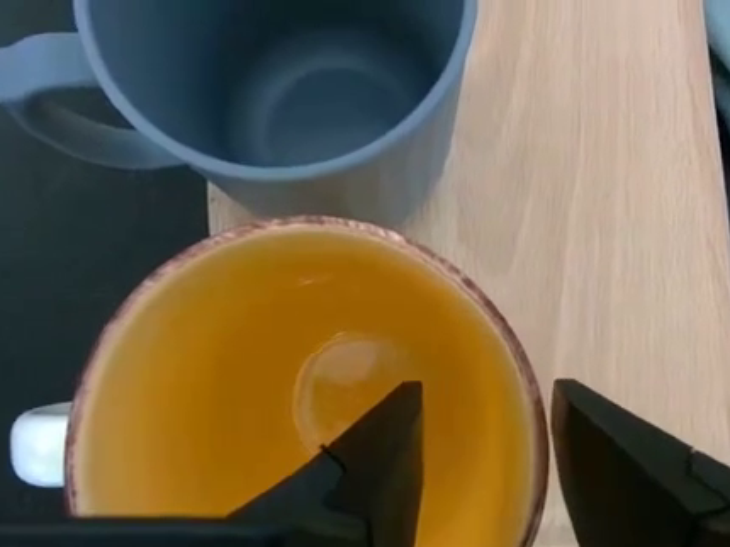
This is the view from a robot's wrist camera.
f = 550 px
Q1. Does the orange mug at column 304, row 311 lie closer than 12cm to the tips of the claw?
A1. yes

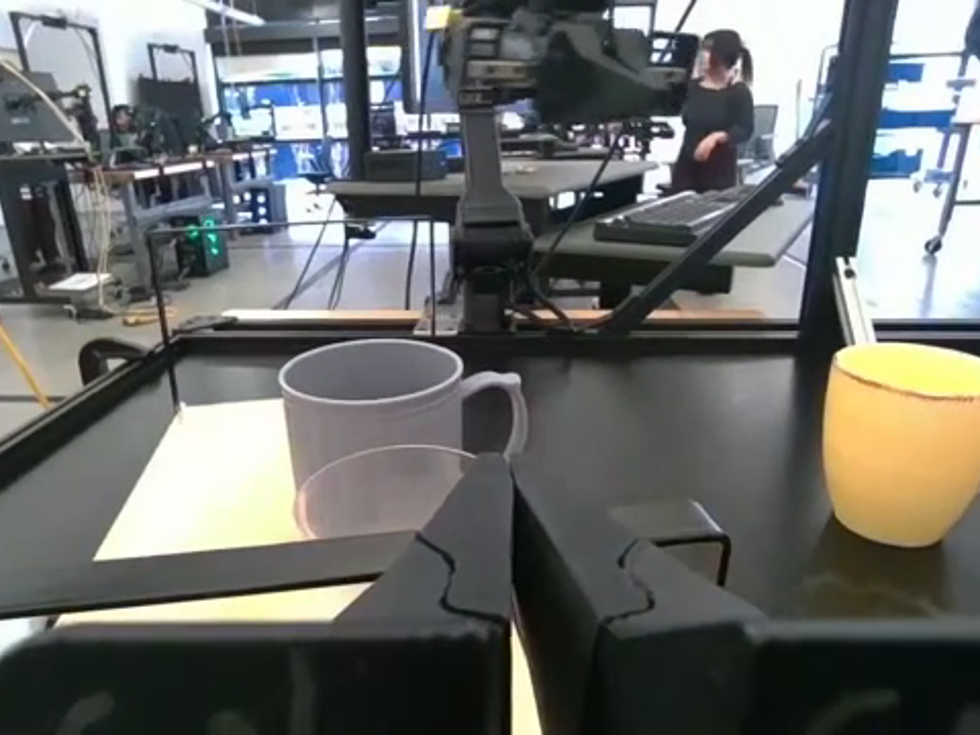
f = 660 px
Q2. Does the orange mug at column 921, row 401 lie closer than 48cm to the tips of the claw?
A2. yes

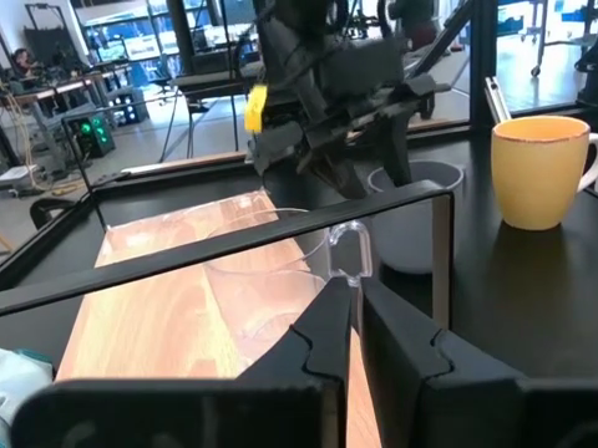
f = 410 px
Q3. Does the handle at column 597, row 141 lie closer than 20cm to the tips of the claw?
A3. no

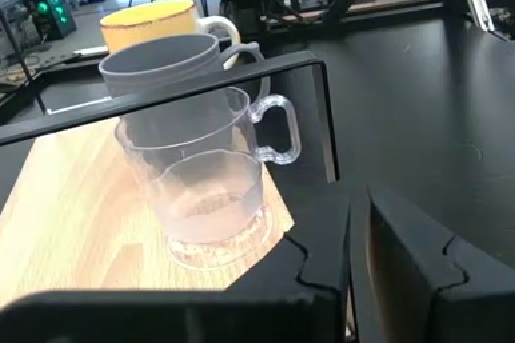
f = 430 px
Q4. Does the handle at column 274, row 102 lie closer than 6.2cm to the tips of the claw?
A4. no

